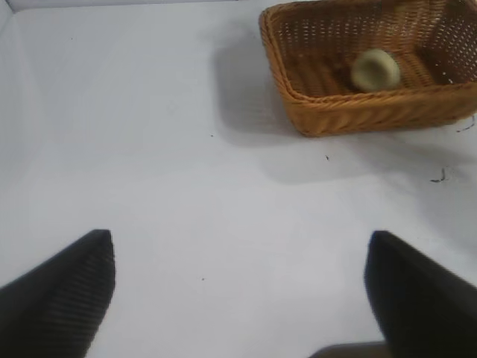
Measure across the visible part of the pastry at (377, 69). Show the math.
Physical span ≈ 5.3 cm
Opposite edges: (351, 72), (398, 68)
Span in pixels = √((398 - 351)² + (72 - 68)²) = 47 px
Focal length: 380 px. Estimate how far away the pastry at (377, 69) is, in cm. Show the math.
Distance from the camera = focal length × physical span / span in pixels = 380 × 5.3 / 47 = 42.9 cm
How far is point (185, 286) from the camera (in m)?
0.336
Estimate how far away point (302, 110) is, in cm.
38.0
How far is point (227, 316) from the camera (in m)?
0.320
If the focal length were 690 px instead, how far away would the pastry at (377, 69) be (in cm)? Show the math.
Distance from the camera = focal length × physical span / span in pixels = 690 × 5.3 / 47 = 77.8 cm
